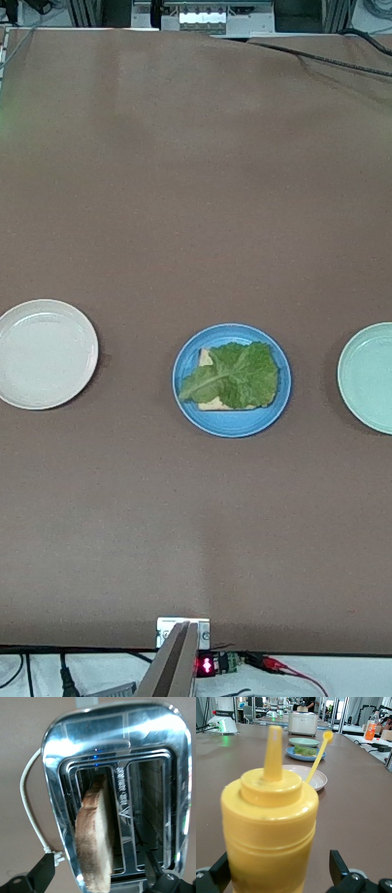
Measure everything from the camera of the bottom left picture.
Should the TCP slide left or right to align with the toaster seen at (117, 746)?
The answer is right.
